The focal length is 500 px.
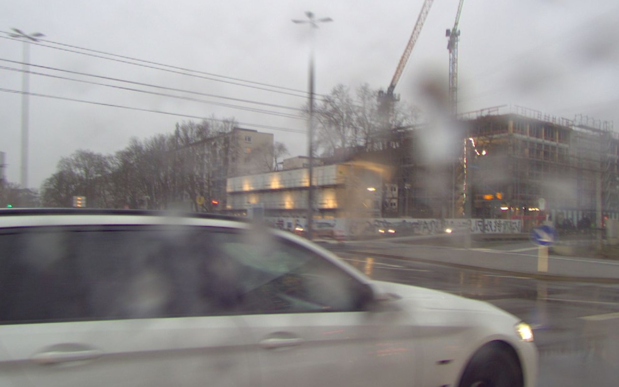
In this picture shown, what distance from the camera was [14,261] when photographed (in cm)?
204

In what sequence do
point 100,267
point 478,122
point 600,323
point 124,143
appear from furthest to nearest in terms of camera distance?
point 478,122
point 124,143
point 600,323
point 100,267

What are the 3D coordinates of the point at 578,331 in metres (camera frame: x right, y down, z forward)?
(7.08, 3.53, 13.66)

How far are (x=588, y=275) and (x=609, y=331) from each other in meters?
1.43

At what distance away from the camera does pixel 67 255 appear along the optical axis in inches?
85.6

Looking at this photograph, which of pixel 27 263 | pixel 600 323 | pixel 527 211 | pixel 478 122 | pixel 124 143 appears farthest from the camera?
pixel 478 122

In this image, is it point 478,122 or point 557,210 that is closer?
point 557,210

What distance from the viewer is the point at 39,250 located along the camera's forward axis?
2.07 m

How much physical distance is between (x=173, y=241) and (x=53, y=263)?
1.75 feet

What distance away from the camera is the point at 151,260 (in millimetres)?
2209

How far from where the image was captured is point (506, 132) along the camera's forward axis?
48.9 feet

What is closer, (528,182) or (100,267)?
(100,267)

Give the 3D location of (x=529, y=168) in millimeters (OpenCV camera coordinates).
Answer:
(6126, -679, 14573)

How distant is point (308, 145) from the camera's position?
111ft

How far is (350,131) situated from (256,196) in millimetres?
47893

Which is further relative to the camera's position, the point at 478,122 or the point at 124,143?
the point at 478,122

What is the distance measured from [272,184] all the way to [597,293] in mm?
61896

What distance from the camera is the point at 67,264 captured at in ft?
7.15

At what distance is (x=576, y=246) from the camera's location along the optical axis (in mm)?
14020

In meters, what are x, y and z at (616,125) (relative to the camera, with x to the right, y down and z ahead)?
(7.85, -1.66, 13.54)

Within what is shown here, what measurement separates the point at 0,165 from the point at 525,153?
127 ft

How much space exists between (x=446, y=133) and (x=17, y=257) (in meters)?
75.3

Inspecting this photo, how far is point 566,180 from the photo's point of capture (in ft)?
46.6
